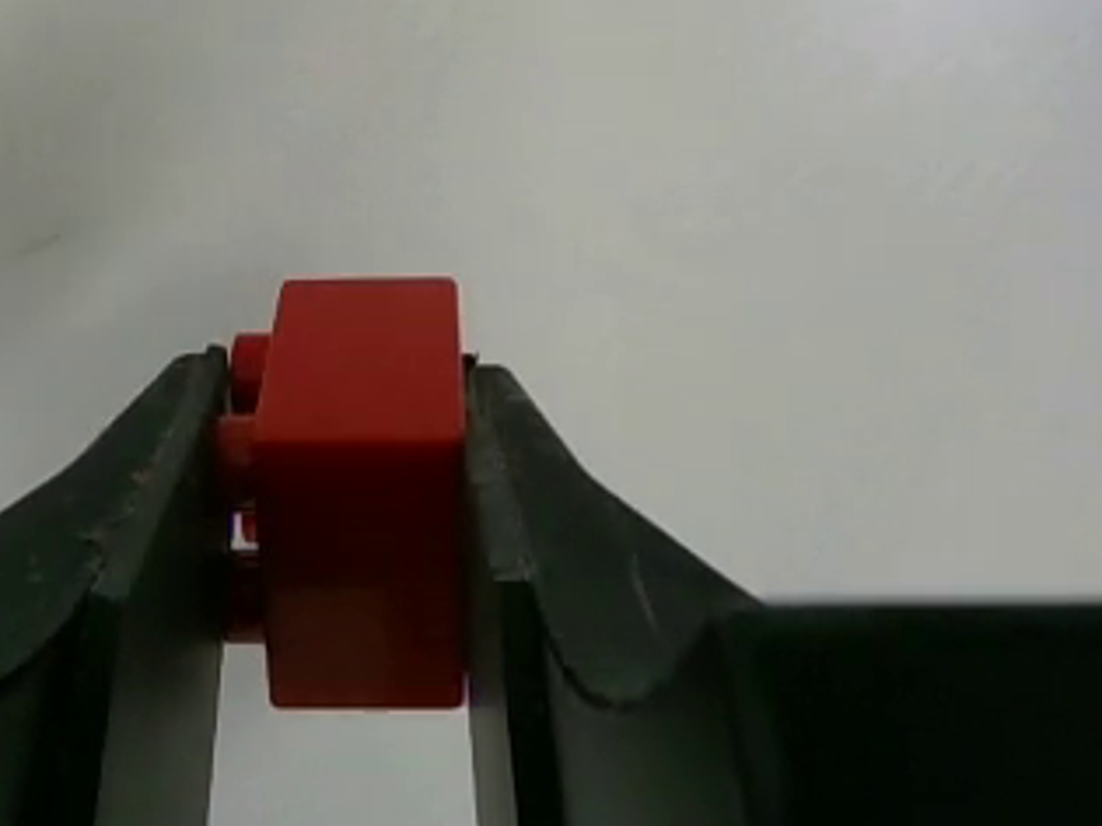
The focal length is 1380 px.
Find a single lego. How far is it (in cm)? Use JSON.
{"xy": [355, 491], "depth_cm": 12.0}
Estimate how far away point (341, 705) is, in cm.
13.2
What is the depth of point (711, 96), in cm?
22.5
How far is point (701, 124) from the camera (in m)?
0.23
